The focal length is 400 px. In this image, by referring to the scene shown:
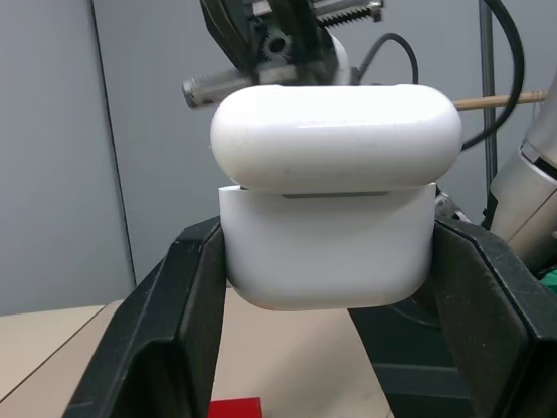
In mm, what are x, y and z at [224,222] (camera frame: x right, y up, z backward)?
(-12, -3, -90)

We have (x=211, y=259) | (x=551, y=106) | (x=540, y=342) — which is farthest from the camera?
(x=551, y=106)

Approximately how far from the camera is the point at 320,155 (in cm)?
7.4

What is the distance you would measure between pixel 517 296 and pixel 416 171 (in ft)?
0.094

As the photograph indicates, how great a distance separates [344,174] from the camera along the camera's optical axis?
7.7 cm

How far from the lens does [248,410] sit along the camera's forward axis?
312 mm

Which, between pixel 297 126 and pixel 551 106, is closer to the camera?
pixel 297 126

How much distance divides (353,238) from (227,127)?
0.120ft

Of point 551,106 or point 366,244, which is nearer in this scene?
point 366,244

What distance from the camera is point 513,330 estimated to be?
6.0 cm

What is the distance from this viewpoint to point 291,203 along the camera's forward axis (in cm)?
8.6

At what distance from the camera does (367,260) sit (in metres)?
0.088

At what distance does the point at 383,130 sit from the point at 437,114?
0.036 feet

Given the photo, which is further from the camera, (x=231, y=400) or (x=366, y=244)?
(x=231, y=400)

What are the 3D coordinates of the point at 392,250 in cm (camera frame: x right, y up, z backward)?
(2.5, -0.9, -8.7)

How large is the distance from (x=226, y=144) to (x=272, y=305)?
39 millimetres

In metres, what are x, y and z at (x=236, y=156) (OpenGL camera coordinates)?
(-0.008, 0.010, -0.075)

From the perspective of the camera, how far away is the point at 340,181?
0.078 metres

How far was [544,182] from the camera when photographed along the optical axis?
0.266 meters

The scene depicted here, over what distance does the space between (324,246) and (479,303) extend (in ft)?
0.108

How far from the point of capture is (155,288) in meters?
0.068

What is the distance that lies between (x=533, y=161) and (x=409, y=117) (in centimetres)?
25.4

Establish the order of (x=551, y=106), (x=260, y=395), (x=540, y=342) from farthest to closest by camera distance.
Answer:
(x=260, y=395) > (x=551, y=106) > (x=540, y=342)
